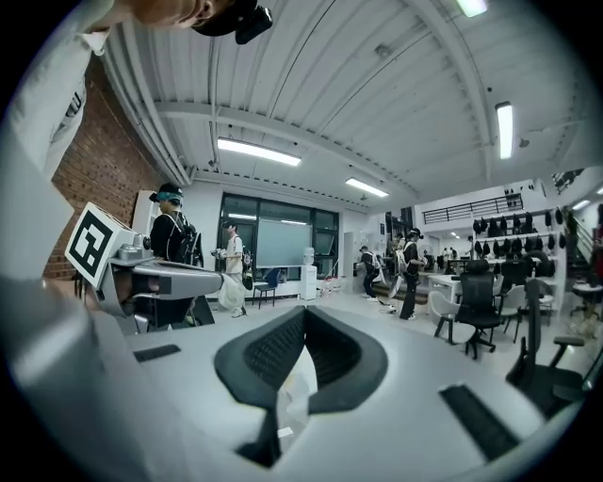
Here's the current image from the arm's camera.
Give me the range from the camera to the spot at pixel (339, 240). 4500 millimeters
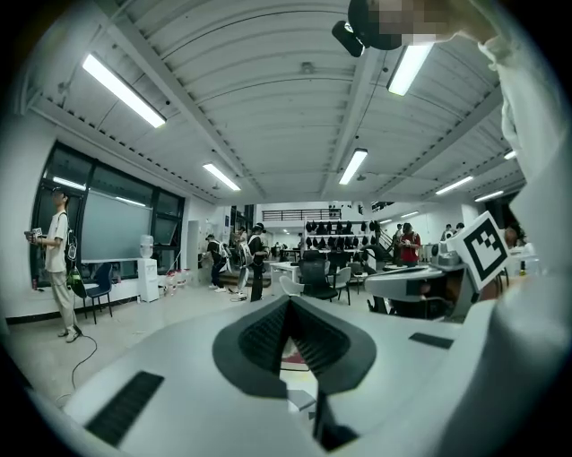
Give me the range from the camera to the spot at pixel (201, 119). 1308 millimeters
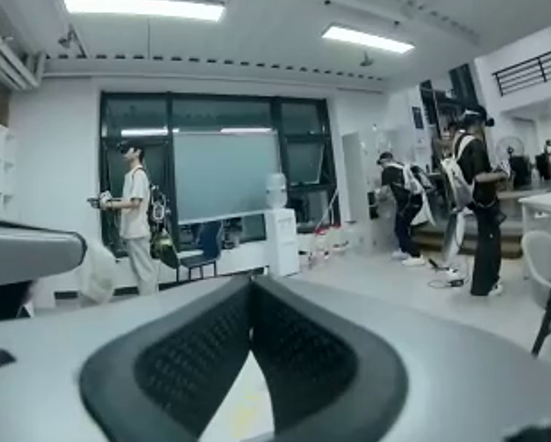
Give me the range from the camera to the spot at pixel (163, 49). 2531 millimeters
